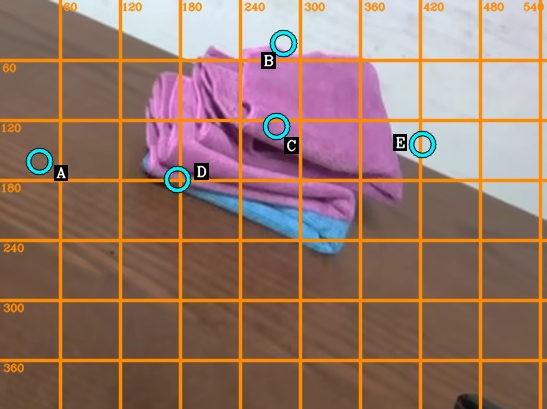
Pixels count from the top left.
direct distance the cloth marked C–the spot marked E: 12.6 inches.
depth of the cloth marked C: 14.2 inches.
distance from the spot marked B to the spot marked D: 10.9 inches.
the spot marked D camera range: 15.5 inches.
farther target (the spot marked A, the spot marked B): The spot marked B.
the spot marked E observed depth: 25.1 inches.
